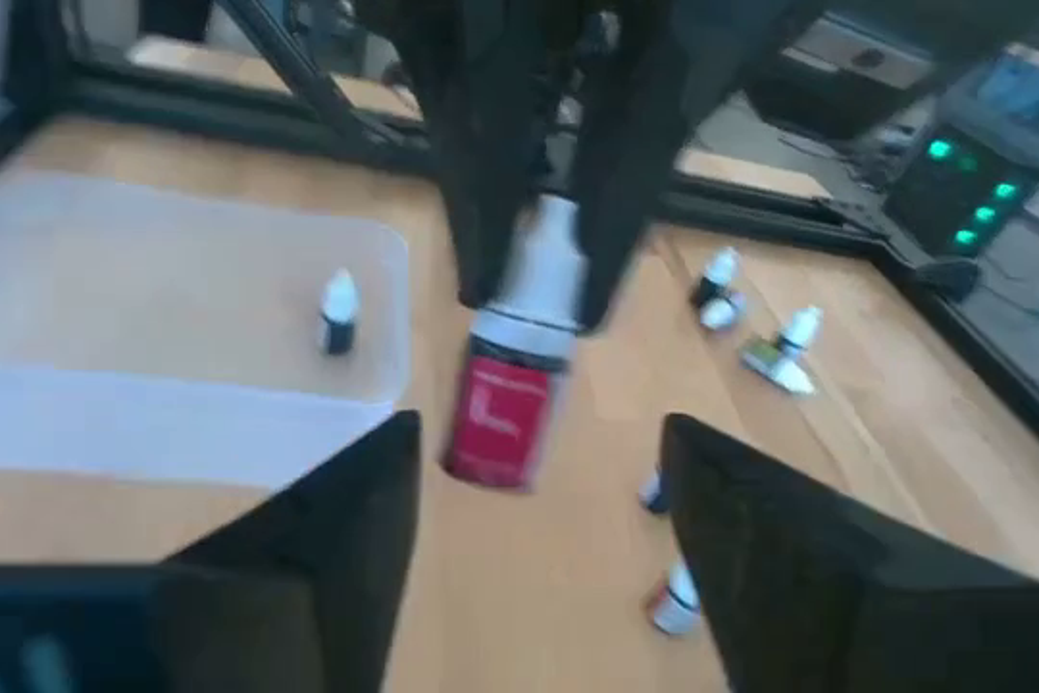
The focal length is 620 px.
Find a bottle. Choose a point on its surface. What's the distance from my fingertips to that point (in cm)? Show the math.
Where the fingertips would meet: pixel (544, 449), depth ≈ 10.9 cm
Bottle: pixel (526, 328), depth ≈ 10.2 cm
Forward = object depth - fingertip depth = 10.2 - 10.9 = -0.7 cm
Right of the fingertips ≈ -0.4 cm
Down from the fingertips ≈ -2.1 cm
Distance = sqrt(forward^2 + right^2 + down^2) = sqrt((-0.7)^2 + (-0.4)^2 + (-2.1)^2) = 2.2 cm
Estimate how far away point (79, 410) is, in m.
0.221
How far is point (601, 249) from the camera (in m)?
0.101
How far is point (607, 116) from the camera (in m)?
0.112
